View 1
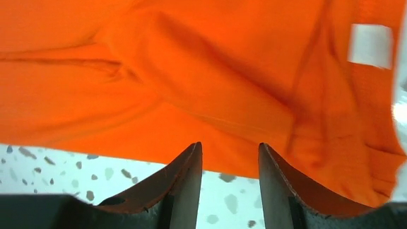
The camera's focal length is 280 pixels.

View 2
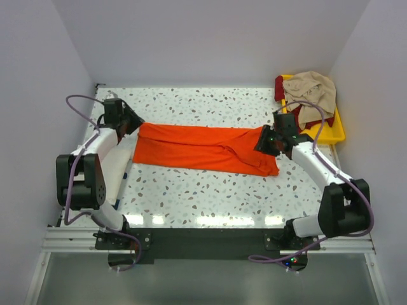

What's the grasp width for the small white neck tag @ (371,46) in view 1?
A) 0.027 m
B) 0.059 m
A) 0.027 m
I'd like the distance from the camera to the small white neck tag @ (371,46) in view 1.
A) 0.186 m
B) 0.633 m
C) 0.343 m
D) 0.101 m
A) 0.186 m
